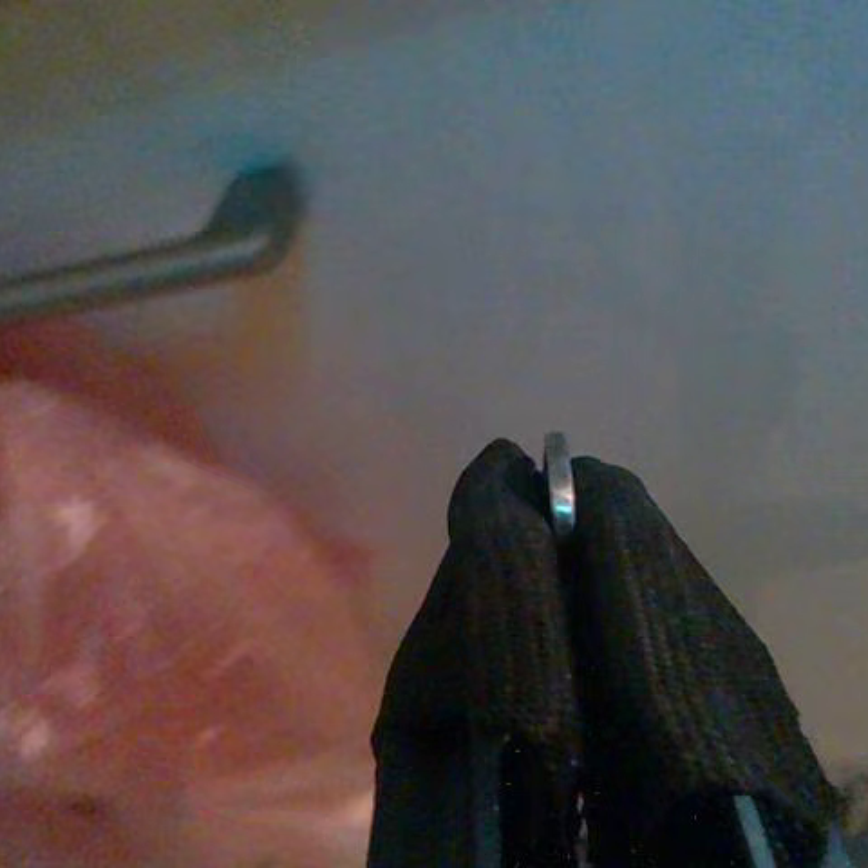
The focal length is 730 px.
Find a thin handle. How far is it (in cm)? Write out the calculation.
Pixel: (245, 239)
Opposite edges: (35, 317), (300, 201)
Size in pixels = sqrt((300 - 35)^2 + (317 - 201)^2) = 289 px
Physical size: about 6.4 cm
Depth = focal length * physical size / size in pixels = 730 * 6.4 / 289 = 16.2 cm
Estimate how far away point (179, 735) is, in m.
0.19
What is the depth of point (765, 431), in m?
0.21
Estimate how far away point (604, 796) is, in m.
0.06
